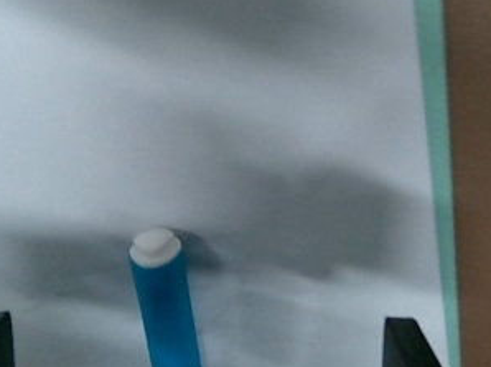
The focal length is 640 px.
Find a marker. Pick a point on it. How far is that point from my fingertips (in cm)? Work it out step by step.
Where the fingertips would meet: at (204, 333), depth ~ 16.4 cm
Marker: at (177, 361), depth ~ 19.4 cm
Ahead = object depth - fingertip depth = 19.4 - 16.4 = 3.0 cm
Right of the fingertips ~ -1.0 cm
Down from the fingertips ~ 2.0 cm
Straight-line distance = sqrt(ahead**2 + right**2 + down**2) = sqrt(3.0**2 + (-1.0)**2 + 2.0**2) = 3.7 cm
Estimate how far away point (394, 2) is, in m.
0.174
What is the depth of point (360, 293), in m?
0.201
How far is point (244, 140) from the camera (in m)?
0.186
